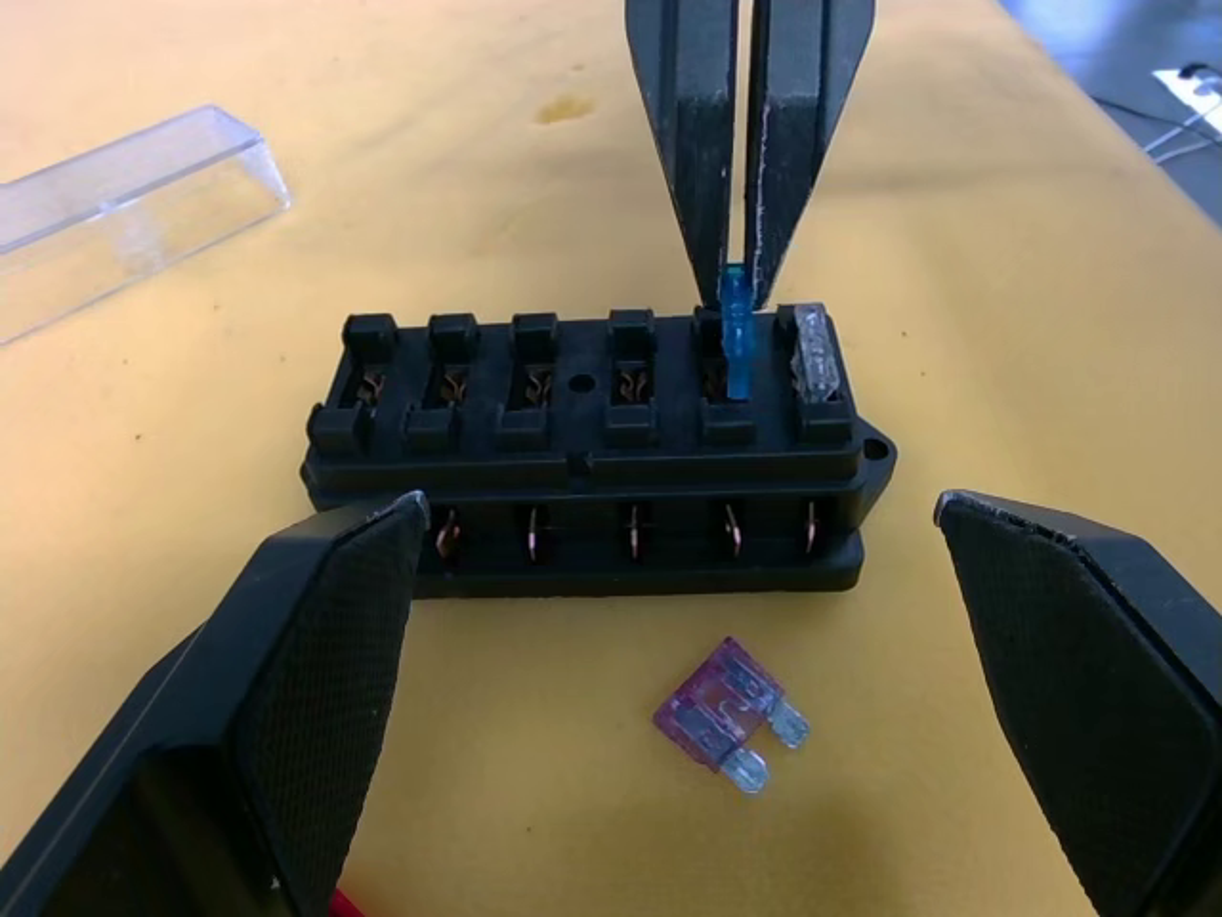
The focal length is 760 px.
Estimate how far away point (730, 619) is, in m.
0.130
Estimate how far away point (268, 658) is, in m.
0.062
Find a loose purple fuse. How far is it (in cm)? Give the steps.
Position in the image: (728, 713)
Edge pixels: (695, 761), (776, 680)
Span in the image = √((776 - 695)² + (761 - 680)²) = 115 px
True span ≈ 1.8 cm
Depth = focal length · true span / span in the image = 760 · 1.8 / 115 = 11.9 cm
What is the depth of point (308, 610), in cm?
6.8
